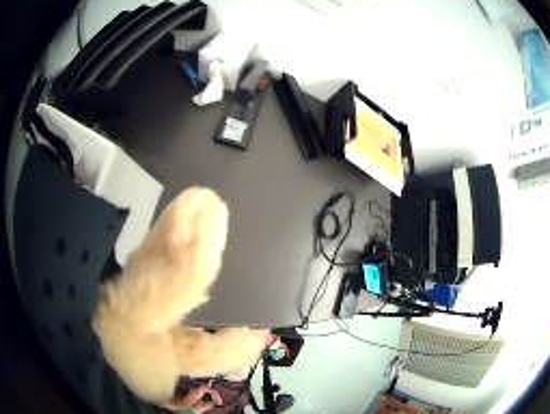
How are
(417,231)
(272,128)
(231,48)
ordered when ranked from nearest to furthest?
(231,48)
(272,128)
(417,231)

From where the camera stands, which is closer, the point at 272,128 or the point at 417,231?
the point at 272,128

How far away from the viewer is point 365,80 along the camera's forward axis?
367 millimetres

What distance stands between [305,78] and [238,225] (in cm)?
49.6

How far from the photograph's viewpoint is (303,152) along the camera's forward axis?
459 mm

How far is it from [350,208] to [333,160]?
0.553 feet

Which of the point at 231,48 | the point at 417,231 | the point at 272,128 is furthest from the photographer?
the point at 417,231

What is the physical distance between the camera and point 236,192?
386 millimetres

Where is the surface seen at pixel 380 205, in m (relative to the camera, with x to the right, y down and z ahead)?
(0.409, 0.004, 0.554)

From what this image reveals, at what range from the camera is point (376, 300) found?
0.511 m

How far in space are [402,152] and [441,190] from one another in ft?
1.442

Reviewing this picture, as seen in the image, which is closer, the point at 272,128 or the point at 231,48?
the point at 231,48

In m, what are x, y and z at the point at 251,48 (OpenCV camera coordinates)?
(-0.080, -0.412, 0.308)

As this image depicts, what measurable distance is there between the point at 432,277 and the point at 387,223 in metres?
0.517

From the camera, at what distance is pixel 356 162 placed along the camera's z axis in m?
0.393

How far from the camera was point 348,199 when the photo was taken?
0.502m

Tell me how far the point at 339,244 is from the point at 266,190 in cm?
25.3

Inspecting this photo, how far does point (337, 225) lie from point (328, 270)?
139mm

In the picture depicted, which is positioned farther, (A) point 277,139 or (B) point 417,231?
(B) point 417,231

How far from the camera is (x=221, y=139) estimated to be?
0.363 metres

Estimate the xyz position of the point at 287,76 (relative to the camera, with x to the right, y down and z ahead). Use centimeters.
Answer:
(2.8, -40.6, 41.1)

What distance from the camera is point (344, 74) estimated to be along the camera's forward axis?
1.216 ft

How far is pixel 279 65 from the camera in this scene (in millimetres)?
395
